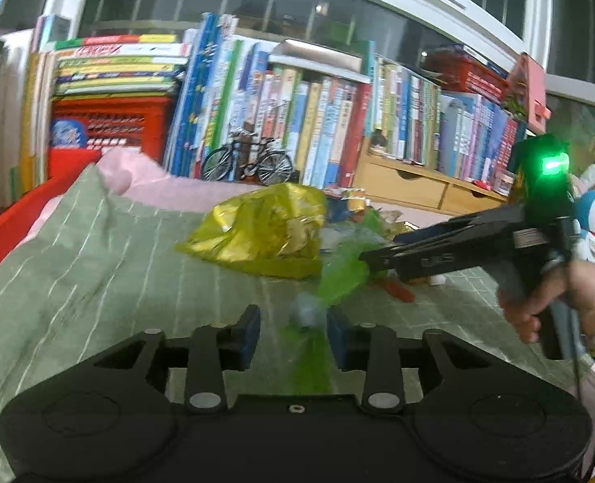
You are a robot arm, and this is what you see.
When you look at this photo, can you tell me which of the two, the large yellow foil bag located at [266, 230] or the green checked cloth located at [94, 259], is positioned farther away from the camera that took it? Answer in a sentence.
Of the large yellow foil bag located at [266, 230] and the green checked cloth located at [94, 259], the more distant from the viewpoint is the large yellow foil bag.
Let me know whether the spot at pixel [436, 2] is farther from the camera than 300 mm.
yep
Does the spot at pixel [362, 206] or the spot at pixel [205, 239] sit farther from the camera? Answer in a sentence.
For the spot at pixel [362, 206] versus the spot at pixel [205, 239], the deeper object is the spot at pixel [362, 206].
